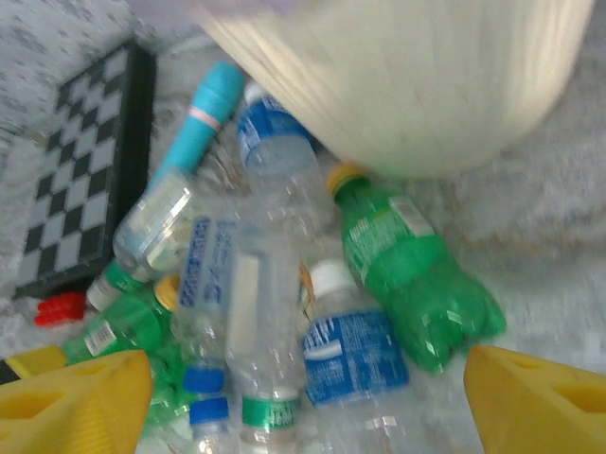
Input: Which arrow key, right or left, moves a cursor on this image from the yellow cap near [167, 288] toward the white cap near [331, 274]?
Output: right
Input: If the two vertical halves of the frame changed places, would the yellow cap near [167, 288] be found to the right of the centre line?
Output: yes
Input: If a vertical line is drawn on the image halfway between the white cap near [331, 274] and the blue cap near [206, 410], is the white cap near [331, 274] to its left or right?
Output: right
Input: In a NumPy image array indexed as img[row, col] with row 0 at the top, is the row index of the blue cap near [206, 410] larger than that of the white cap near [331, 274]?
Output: yes
